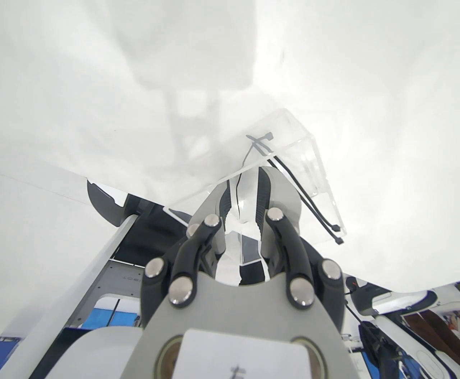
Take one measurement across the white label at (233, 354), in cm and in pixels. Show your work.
Physical size ≈ 3.7 cm
Endpoints: (179, 354), (307, 354)
Size in the image = 307 - 179 = 128 px
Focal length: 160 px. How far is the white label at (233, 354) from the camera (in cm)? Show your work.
Distance from the camera = focal length * physical size / size in the image = 160 * 3.7 / 128 = 4.6 cm
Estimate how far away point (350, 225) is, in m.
0.19
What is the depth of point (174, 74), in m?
0.09
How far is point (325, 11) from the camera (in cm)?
7.9
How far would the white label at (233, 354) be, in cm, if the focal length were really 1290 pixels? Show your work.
Distance from the camera = focal length * physical size / size in the image = 1290 * 3.7 / 128 = 37.3 cm
